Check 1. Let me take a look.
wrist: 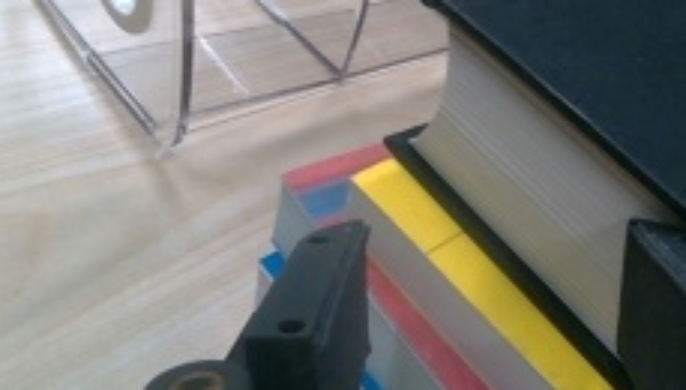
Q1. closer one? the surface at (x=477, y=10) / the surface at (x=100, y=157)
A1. the surface at (x=477, y=10)

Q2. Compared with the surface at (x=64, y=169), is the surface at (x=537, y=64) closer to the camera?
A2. yes

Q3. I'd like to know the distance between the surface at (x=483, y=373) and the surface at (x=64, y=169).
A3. roughly 146 mm

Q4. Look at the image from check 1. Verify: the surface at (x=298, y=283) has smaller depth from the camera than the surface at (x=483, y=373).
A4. yes

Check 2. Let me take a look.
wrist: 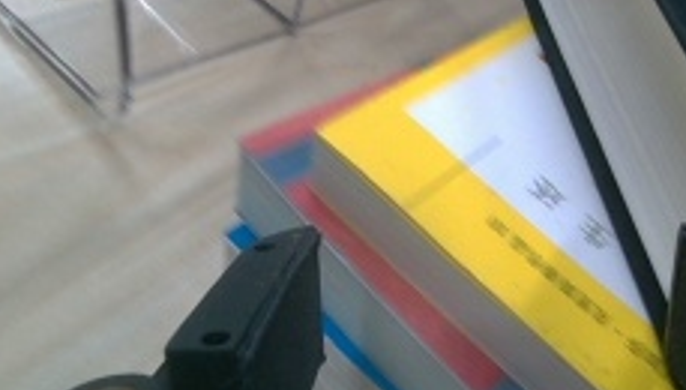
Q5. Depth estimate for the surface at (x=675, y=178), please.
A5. roughly 117 mm

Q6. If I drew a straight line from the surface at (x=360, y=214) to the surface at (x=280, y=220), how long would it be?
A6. roughly 19 mm

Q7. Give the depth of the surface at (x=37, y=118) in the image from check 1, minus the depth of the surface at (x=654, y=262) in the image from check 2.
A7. 110 mm

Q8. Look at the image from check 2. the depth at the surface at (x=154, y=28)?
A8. roughly 241 mm

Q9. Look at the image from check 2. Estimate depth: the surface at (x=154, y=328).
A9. roughly 168 mm

